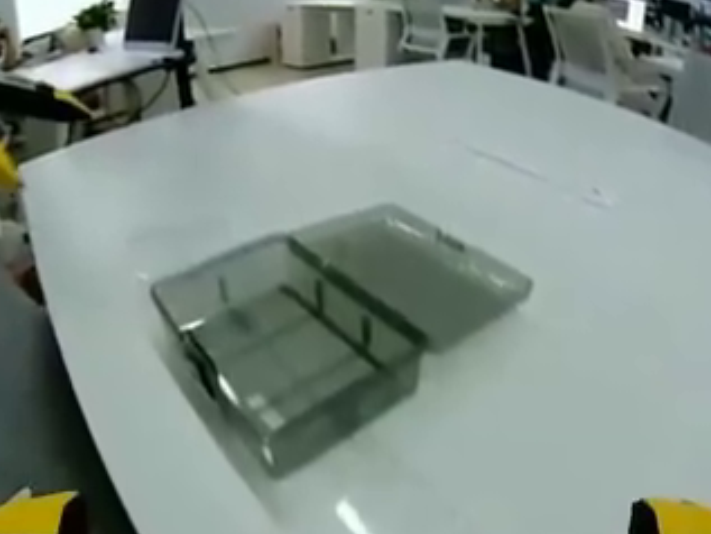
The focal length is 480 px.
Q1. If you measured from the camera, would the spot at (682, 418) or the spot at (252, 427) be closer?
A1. the spot at (252, 427)

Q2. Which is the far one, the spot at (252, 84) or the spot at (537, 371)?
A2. the spot at (252, 84)

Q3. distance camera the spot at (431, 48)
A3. 336.8cm

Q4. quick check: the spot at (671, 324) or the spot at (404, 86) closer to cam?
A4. the spot at (671, 324)

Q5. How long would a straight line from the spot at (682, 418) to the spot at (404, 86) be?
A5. 88.9cm

